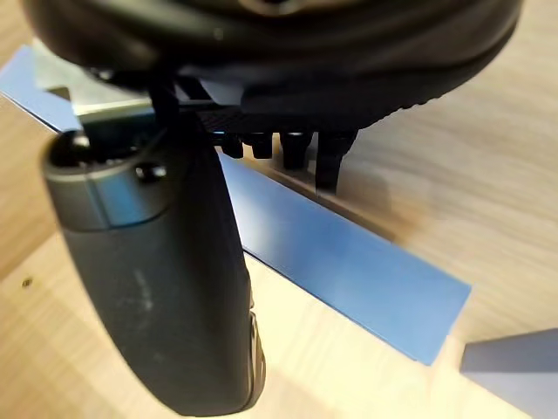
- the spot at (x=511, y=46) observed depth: 0.097 m
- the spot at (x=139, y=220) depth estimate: 0.046 m
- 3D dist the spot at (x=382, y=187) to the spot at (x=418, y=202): 0.024 m
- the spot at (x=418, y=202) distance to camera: 0.161 m
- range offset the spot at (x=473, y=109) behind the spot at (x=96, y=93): 0.070 m
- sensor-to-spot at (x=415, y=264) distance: 0.121 m
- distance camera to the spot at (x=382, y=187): 0.164 m
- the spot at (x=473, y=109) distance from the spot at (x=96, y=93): 0.139 m
